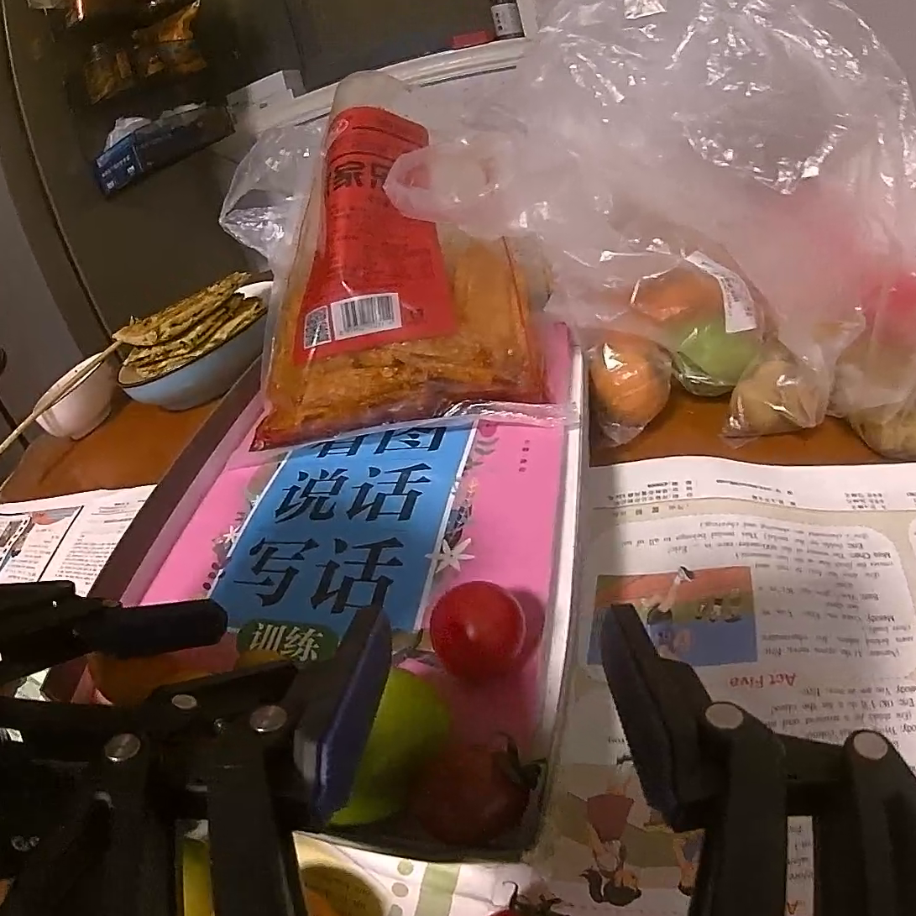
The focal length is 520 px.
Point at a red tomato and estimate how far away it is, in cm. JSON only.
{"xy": [474, 619], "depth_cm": 15.4}
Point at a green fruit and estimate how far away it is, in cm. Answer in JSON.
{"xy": [410, 729], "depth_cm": 12.3}
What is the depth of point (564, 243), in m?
0.22
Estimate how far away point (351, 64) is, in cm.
92.6
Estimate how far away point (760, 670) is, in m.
0.15
